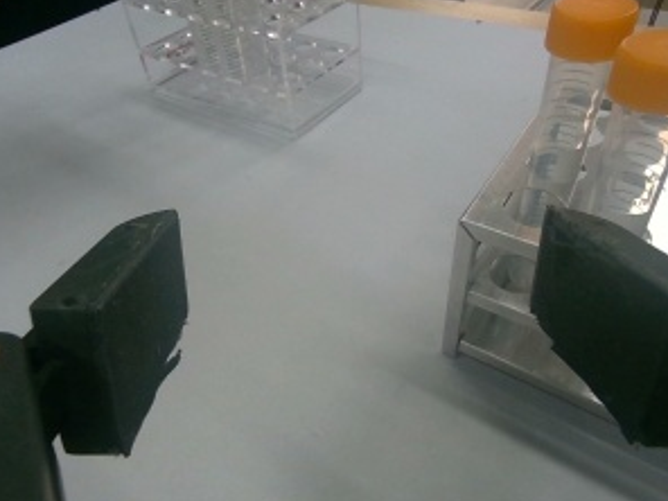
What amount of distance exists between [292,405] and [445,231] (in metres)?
0.120

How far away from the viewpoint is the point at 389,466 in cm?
17.3

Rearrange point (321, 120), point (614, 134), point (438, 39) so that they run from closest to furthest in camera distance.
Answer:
point (614, 134), point (321, 120), point (438, 39)

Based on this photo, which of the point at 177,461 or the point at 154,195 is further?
the point at 154,195

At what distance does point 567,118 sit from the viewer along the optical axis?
0.474 ft

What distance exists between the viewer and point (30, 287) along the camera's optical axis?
24.4cm

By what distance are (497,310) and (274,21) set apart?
0.221 metres

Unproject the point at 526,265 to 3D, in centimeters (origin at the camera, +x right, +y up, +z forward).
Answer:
(6.4, -0.5, 16.5)

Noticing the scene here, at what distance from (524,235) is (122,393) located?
118 millimetres

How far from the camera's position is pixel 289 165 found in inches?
12.02

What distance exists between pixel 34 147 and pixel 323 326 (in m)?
0.264

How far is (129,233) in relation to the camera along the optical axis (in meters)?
0.087

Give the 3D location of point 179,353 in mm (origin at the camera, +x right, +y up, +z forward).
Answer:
(-66, -44, 209)

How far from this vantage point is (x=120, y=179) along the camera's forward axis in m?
0.306

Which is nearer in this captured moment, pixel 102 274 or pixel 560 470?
pixel 102 274

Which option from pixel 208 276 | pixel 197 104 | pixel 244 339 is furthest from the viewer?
pixel 197 104

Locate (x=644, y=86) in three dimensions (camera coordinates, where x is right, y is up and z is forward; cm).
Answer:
(6.6, 3.5, 10.5)

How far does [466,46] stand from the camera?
16.13 inches

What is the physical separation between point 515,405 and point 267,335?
10.4cm

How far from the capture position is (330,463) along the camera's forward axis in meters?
0.175

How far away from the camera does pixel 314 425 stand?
185 mm

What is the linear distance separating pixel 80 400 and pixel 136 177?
261 mm

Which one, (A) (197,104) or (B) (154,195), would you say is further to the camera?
(A) (197,104)
